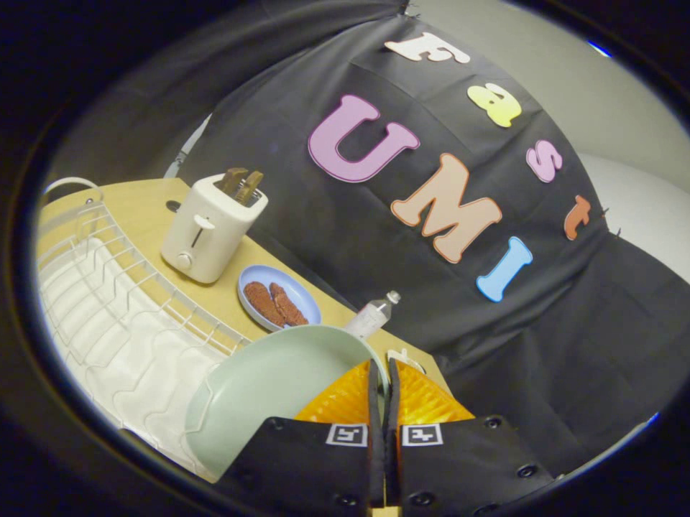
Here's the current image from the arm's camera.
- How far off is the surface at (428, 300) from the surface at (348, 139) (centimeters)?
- Taking depth into account, the surface at (348, 139) and the surface at (428, 300) are 70.5cm apart.
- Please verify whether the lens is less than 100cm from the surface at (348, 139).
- Yes
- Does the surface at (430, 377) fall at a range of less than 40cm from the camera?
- No
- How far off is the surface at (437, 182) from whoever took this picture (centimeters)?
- In this image, the depth of the surface at (437, 182) is roughly 69.6cm.
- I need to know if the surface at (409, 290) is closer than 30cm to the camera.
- No
